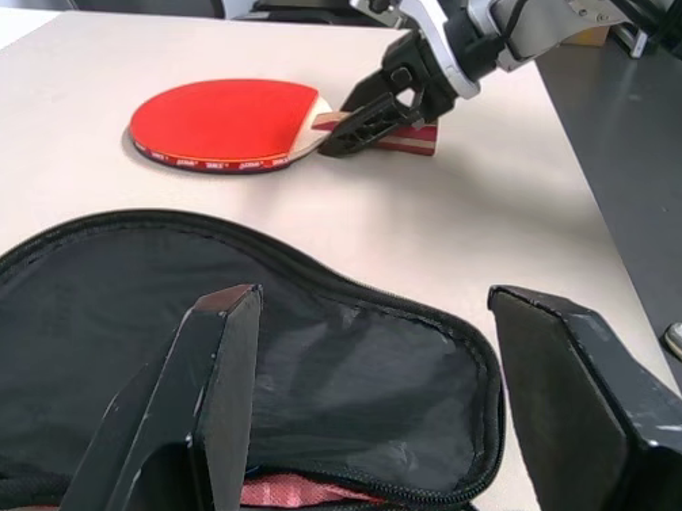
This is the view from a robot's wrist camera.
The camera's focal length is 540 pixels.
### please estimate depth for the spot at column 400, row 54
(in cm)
36.4 centimetres

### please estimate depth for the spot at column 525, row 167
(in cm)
41.6 centimetres

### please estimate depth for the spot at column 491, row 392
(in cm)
24.2 centimetres

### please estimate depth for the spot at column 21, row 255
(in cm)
30.2 centimetres

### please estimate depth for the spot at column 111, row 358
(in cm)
25.4 centimetres

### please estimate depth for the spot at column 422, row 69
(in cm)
36.0 centimetres

